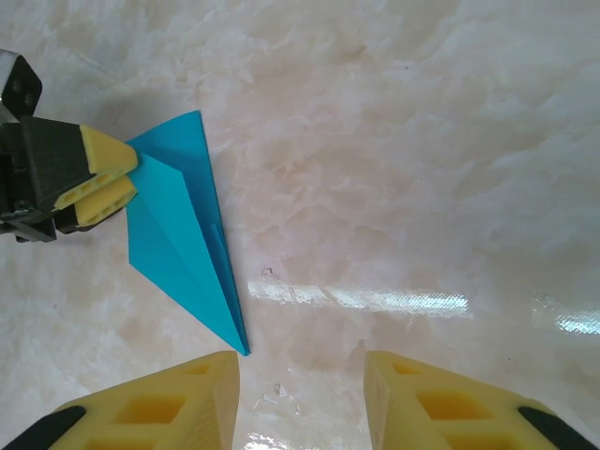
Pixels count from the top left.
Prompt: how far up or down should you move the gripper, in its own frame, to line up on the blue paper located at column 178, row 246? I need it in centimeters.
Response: Go 5.5 centimeters down.

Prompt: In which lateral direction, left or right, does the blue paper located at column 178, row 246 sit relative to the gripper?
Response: It's left for the blue paper located at column 178, row 246.

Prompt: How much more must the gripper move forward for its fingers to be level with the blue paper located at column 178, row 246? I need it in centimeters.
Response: That'd be 16.7 centimeters.

